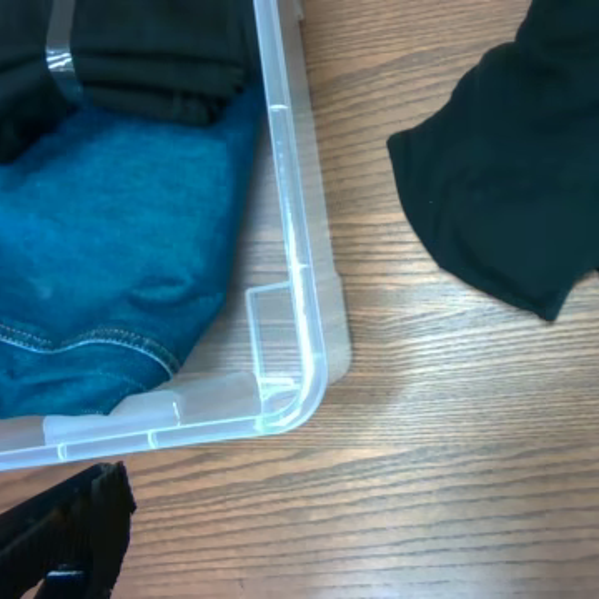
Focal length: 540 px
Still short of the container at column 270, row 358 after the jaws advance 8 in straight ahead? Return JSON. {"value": true}
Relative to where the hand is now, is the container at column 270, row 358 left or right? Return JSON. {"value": "left"}
